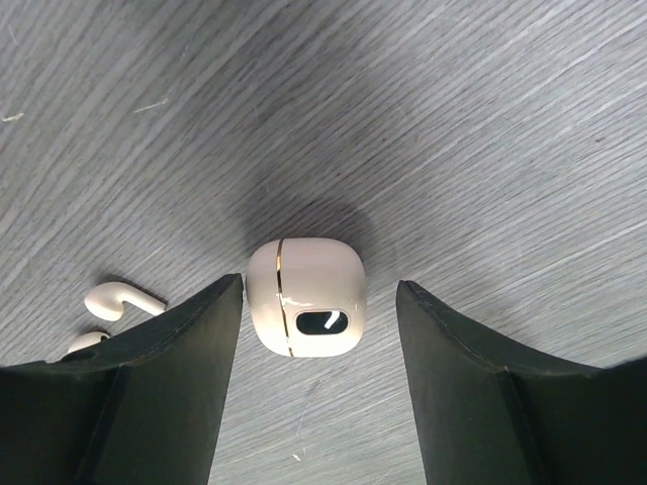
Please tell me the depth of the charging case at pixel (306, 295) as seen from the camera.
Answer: Roughly 13 cm from the viewpoint.
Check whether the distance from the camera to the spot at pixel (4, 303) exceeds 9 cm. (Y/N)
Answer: Y
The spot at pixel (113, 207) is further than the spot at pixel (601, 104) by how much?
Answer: Close to 3 cm.
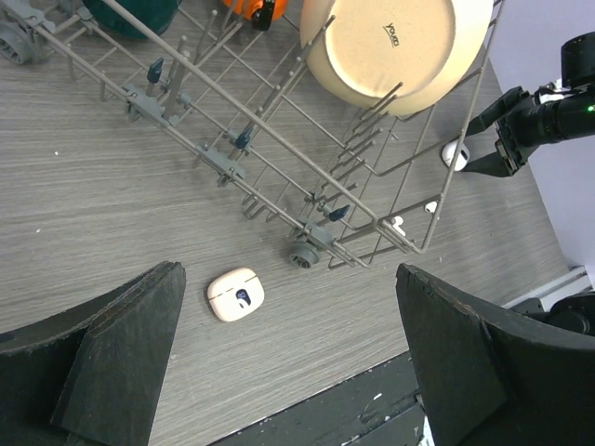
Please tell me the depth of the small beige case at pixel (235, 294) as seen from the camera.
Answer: Roughly 35 cm from the viewpoint.
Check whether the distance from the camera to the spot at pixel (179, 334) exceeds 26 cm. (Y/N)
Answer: Y
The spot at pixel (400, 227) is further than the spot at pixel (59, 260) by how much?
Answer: Close to 20 cm.
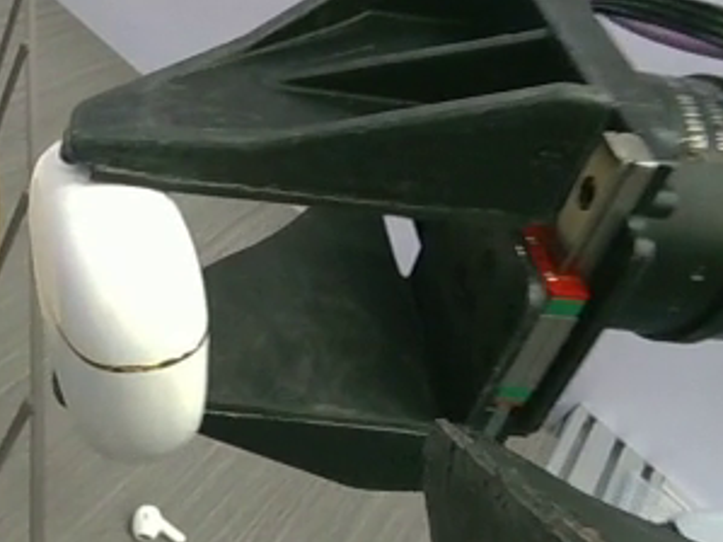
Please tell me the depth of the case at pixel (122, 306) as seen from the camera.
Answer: Roughly 13 cm from the viewpoint.
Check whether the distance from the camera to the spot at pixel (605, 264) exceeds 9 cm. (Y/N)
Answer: Y
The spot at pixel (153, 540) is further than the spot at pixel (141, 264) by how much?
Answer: Close to 36 cm.
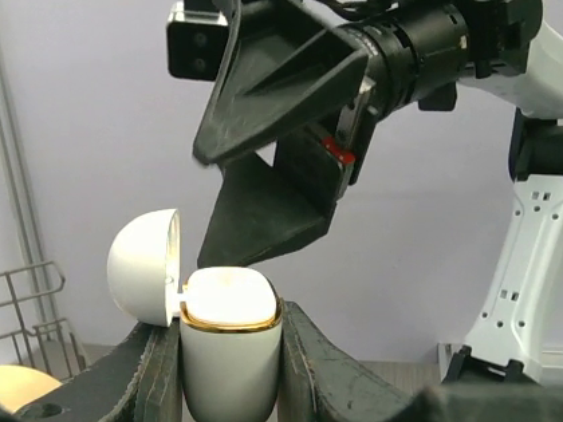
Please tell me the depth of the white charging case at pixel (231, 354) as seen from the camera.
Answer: Roughly 11 cm from the viewpoint.
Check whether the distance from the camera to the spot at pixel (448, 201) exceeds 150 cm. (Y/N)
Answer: N
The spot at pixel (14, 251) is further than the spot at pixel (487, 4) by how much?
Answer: Close to 60 cm.
